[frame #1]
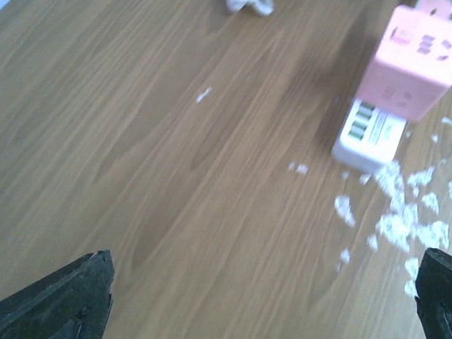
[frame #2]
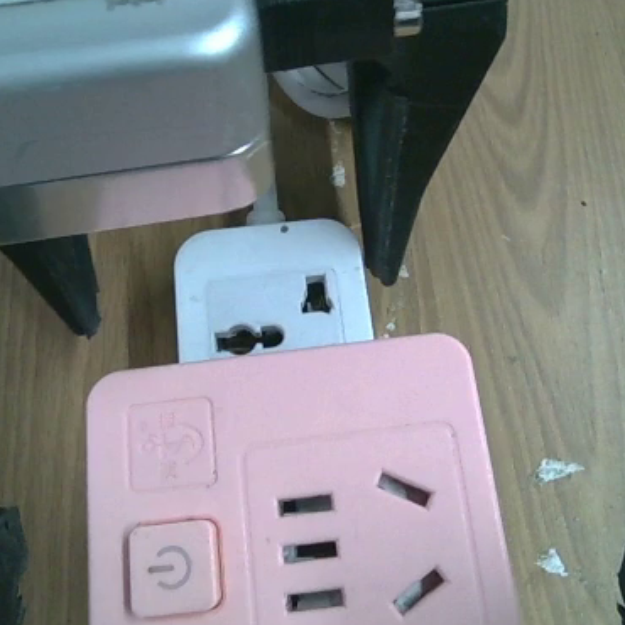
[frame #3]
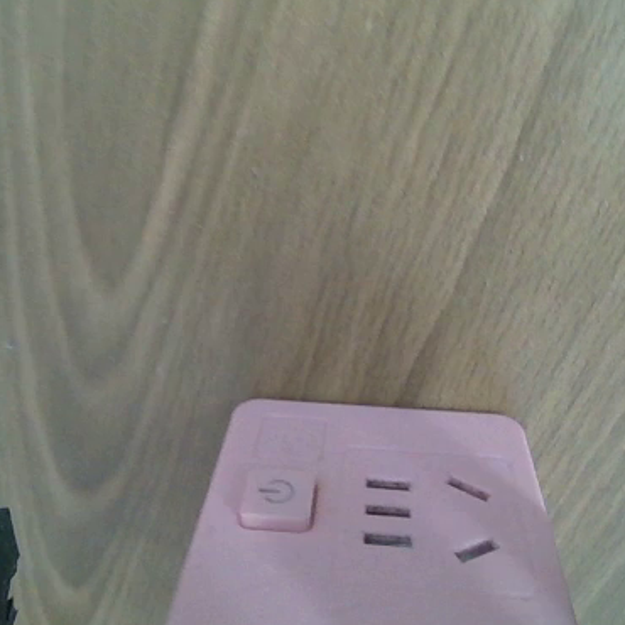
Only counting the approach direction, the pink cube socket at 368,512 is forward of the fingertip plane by 1.6 centimeters.
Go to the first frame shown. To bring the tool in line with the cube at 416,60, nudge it right.
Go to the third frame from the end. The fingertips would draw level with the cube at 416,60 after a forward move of 17.5 centimeters.
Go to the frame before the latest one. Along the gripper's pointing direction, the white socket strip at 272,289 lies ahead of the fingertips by 8.3 centimeters.
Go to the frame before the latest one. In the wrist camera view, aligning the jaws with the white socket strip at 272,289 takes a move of 1.1 centimeters to the left and 0.6 centimeters up.
